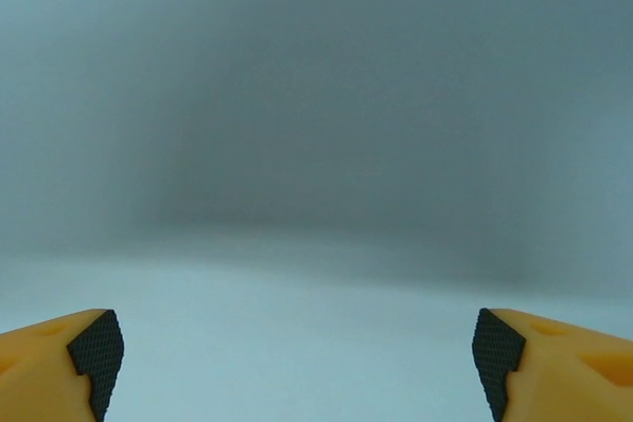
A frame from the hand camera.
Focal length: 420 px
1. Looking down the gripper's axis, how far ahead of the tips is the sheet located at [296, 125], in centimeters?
4.5 cm
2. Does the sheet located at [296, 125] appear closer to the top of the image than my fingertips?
Yes
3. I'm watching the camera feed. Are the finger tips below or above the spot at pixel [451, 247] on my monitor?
Below
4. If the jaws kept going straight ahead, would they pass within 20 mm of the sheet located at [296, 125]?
No
